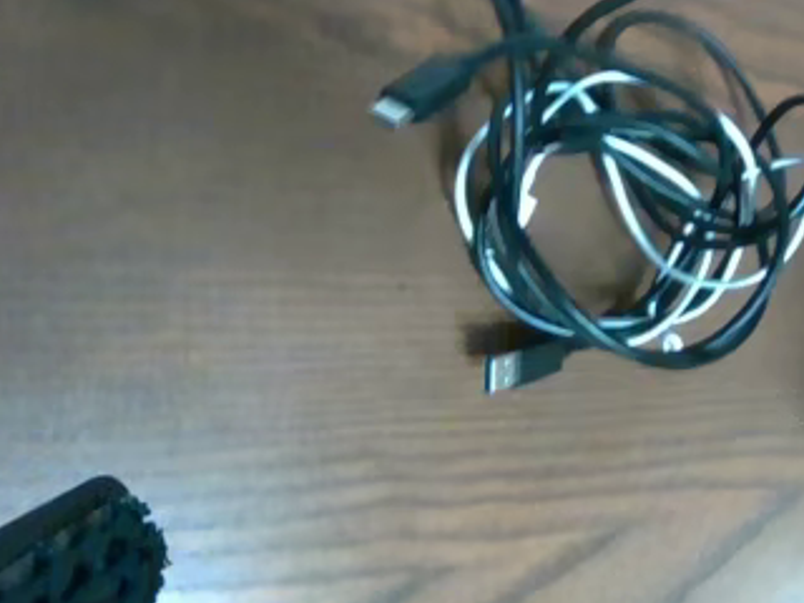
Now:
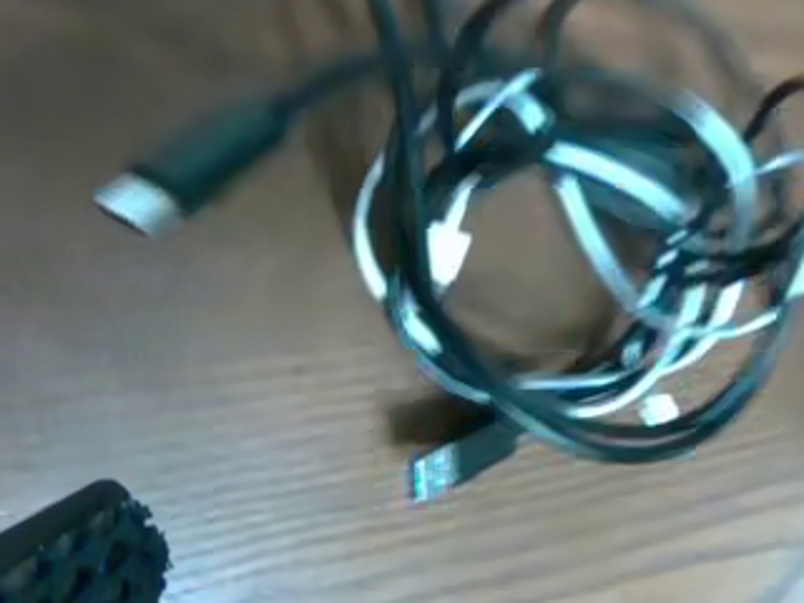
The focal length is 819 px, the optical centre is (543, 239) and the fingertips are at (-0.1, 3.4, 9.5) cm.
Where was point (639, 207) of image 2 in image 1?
[670, 187]
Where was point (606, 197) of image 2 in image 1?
[645, 178]
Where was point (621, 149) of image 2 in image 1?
[657, 142]
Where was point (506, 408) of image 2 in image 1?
[561, 328]
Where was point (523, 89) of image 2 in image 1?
[585, 89]
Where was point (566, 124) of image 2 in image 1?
[616, 119]
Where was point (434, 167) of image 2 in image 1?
[527, 134]
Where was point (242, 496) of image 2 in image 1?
[358, 376]
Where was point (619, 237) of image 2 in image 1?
[649, 213]
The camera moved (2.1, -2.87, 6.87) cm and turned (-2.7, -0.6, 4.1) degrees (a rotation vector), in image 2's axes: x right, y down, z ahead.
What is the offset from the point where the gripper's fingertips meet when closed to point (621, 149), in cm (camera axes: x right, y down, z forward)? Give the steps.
Match in image 1: (657, 142)
Lens distortion: small
Corrected for the turn = (657, 142) rotated by (2.7, 0.6, -4.1) degrees = (658, 94)
Disparity in y = 94 − 149 = -55 px
Pixels from centre = 94 − 239 = -145 px
Depth = (focal length × move down − pixels from centre × move ahead) / disparity = (819 × (-2.87) − (-145) × 6.87) / (-55) = (-2350.53 − (-996.15)) / (-55) = -1354.38 / (-55) = 24.6 cm
Right of the camera = (x − centre x) × depth / focal length = (621 − 543) × 24.6 / 819 = 2.3 cm
Down from the camera = (y − centre y) × depth / focal length = (149 − 239) × 24.6 / 819 = -2.7 cm
Offset = (right, down, depth) − fingertips = (2.3, -2.7, 24.6) − (-0.1, 3.4, 9.5) = (2.4, -6.1, 15.1) cm
Between the fingers? no
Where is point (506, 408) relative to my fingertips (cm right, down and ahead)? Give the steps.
Match in image 1: (561, 328)
Lens distortion: small
Corrected for the turn = (561, 328) rotated by (2.7, 0.6, -4.1) degrees = (574, 287)
Disparity in y = 287 − 408 = -121 px
Pixels from centre = 287 − 239 = 48 px
Depth = (focal length × move down − pixels from centre × move ahead) / disparity = (819 × (-2.87) − 48 × 6.87) / (-121) = (-2350.53 − 329.76) / (-121) = -2680.29 / (-121) = 22.2 cm
Right of the camera = (x − centre x) × depth / focal length = (506 − 543) × 22.2 / 819 = -1.0 cm
Down from the camera = (y − centre y) × depth / focal length = (408 − 239) × 22.2 / 819 = 4.6 cm
Offset = (right, down, depth) − fingertips = (-1.0, 4.6, 22.2) − (-0.1, 3.4, 9.5) = (-0.9, 1.2, 12.7) cm
Between the fingers? no
